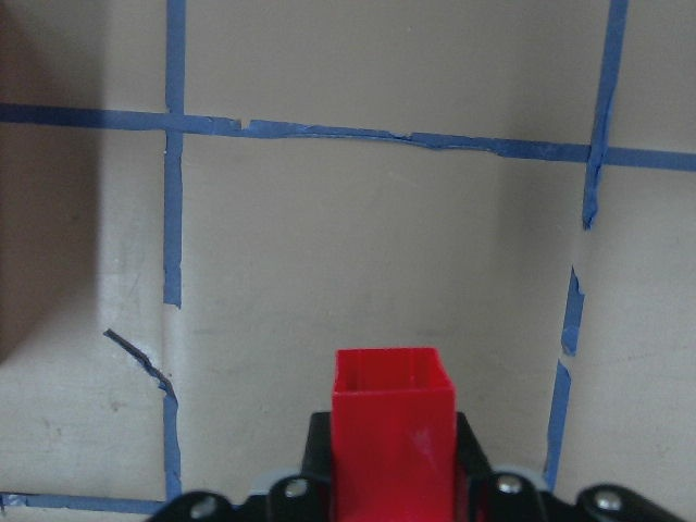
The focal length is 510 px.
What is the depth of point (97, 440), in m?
0.315
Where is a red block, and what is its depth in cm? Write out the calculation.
Location: (393, 413)
Opposite edges: (332, 435), (455, 435)
Span in pixels = 455 − 332 = 123 px
Physical span ≈ 3.1 cm
Depth = focal length × physical span ÷ span in pixels = 510 × 3.1 ÷ 123 = 12.9 cm
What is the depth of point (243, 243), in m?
0.292
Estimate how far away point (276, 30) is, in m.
0.270
